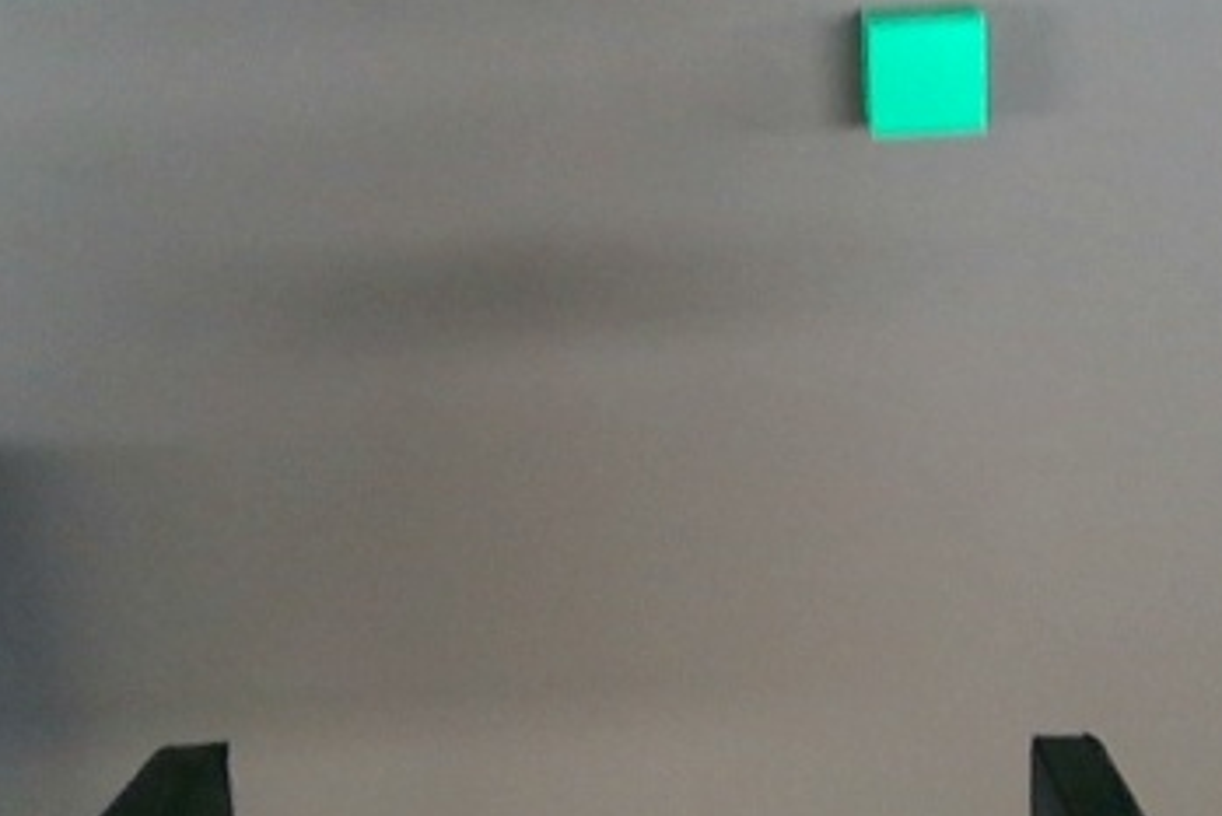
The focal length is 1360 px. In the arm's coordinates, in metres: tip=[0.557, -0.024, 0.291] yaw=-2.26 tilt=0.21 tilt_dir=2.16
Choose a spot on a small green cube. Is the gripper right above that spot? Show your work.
Small green cube: at (929, 71)
Where the gripper would land: (735, 169)
Error right in the image ≈ 0.059 m
Error up in the image ≈ 0.037 m
Image right, in the arm's axes = (cos(yaw), sin(yaw)) = (cos(-2.26), sin(-2.26)) = (-0.636, -0.772)
Image up, in the arm's axes = (-sin(yaw), cos(yaw)) = (0.772, -0.636)
Move = error right × image right + error up × image up = 0.059 × (-0.636, -0.772) + 0.037 × (0.772, -0.636) = (-0.009, -0.069) m
Target = tip + move = (0.557, -0.024) + (-0.009, -0.069) = (0.548, -0.093) m
Length of the move = √((-0.009)² + (-0.069)²) = 0.070 m
Lined up (within 0.02 m)? 0.070 ≥ 0.02, so no
